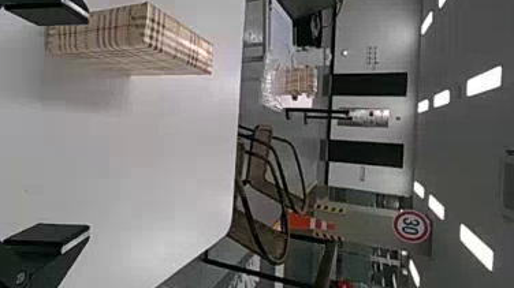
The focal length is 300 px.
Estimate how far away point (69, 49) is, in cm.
23.6
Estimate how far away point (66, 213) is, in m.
0.28
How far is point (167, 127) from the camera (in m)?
0.41
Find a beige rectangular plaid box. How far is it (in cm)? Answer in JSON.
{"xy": [134, 40], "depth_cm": 20.7}
